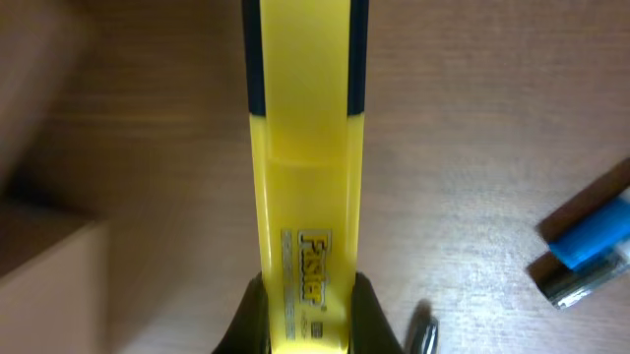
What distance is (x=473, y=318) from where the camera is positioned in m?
0.178

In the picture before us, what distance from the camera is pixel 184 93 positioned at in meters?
0.151

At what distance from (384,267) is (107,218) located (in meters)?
0.158

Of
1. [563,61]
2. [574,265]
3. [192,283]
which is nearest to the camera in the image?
[563,61]

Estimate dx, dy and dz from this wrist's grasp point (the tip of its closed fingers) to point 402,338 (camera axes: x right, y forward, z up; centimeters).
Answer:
(5.4, 9.4, -6.2)

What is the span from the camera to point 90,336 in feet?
0.686

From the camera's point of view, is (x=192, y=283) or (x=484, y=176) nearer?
(x=484, y=176)

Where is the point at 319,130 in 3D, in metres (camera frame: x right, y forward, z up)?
(0.001, 0.064, 0.009)

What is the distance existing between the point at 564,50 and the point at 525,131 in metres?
0.034

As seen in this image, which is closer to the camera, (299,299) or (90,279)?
(299,299)

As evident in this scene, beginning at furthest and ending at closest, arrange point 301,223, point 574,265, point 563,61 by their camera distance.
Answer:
1. point 574,265
2. point 563,61
3. point 301,223

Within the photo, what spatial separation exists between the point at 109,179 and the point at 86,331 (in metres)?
0.111

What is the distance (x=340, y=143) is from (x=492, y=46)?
0.105 metres

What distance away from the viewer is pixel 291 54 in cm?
6.0

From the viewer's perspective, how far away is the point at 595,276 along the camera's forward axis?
0.151 m

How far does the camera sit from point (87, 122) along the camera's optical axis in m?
0.162

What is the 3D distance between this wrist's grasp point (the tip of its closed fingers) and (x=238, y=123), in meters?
0.091

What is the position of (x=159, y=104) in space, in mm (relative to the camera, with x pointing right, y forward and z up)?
(-74, 154, 34)

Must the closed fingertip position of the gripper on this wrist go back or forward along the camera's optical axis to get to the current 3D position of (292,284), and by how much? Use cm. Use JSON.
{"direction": "back", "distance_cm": 2.1}

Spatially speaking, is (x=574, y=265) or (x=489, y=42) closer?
(x=489, y=42)

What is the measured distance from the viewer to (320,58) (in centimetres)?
6.0

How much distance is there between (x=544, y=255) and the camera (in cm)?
16.0

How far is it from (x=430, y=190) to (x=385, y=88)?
54 millimetres

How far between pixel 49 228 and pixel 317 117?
0.621ft

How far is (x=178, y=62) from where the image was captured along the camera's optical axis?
0.146 metres

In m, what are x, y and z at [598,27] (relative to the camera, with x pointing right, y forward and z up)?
(0.111, 0.123, 0.058)

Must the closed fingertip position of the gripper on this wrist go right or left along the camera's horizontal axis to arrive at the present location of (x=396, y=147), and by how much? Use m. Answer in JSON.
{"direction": "right", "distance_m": 0.039}
